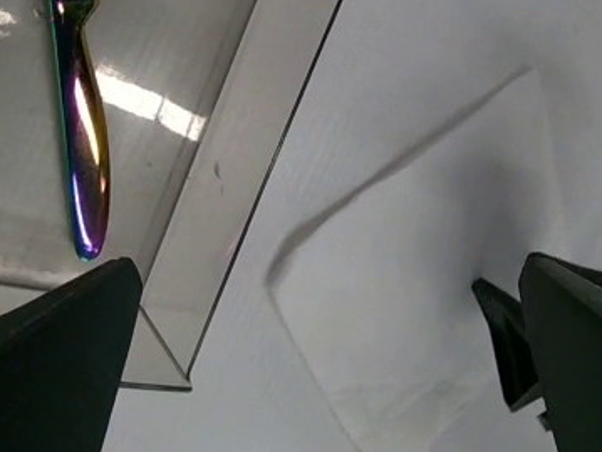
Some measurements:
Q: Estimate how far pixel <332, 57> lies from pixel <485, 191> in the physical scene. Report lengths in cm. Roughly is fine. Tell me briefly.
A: Roughly 14 cm.
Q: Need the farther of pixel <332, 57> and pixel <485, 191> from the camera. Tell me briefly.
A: pixel <485, 191>
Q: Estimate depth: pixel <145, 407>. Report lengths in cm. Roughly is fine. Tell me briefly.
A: 33 cm or so.
